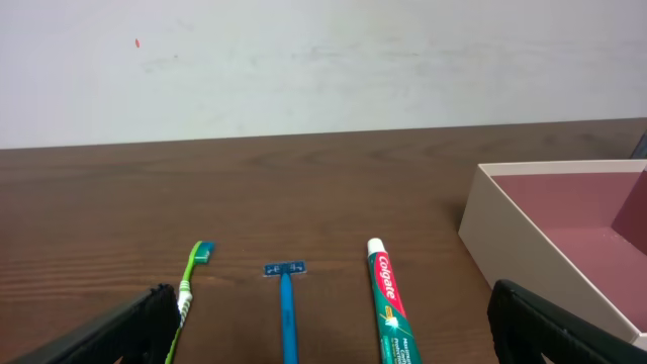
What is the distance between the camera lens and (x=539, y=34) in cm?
57.3

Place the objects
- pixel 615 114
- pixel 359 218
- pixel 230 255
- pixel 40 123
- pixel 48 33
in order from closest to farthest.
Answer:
pixel 230 255
pixel 359 218
pixel 48 33
pixel 40 123
pixel 615 114

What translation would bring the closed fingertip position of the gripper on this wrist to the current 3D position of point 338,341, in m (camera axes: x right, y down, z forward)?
(0.011, 0.095, 0.171)

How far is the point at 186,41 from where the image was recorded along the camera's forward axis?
51.6 cm

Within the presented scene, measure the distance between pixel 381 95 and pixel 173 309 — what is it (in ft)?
1.83

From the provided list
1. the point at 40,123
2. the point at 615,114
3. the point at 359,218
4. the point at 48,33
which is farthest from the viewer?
the point at 615,114

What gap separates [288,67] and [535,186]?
40.4cm

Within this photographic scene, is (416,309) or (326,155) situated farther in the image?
(326,155)

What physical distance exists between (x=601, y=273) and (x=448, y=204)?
0.17 metres

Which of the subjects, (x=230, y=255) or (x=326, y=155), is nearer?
(x=230, y=255)

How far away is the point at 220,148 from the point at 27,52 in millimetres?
317

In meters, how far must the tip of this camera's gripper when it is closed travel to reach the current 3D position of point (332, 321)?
0.20

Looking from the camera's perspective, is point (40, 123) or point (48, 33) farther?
point (40, 123)

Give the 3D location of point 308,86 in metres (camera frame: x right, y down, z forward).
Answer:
(-0.030, -0.168, 0.573)

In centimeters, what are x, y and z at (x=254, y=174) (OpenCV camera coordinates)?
(-10.7, -1.2, 49.1)

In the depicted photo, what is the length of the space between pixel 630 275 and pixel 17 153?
87.1cm

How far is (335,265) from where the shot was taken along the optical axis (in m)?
0.34

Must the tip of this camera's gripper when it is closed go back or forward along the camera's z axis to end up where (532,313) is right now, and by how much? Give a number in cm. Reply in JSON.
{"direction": "back", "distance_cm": 2.5}

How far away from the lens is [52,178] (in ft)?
1.58

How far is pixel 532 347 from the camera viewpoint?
0.210 ft

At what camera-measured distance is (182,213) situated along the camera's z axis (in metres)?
0.41

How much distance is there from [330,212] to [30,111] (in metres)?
0.54

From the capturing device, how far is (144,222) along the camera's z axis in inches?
15.50

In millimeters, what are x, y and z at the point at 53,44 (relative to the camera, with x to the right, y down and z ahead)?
(-419, -211, 498)

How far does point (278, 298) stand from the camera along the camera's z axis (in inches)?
11.83

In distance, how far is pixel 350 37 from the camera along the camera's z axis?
539 millimetres

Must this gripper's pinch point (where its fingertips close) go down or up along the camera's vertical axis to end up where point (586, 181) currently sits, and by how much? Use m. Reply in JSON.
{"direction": "up", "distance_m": 0.035}
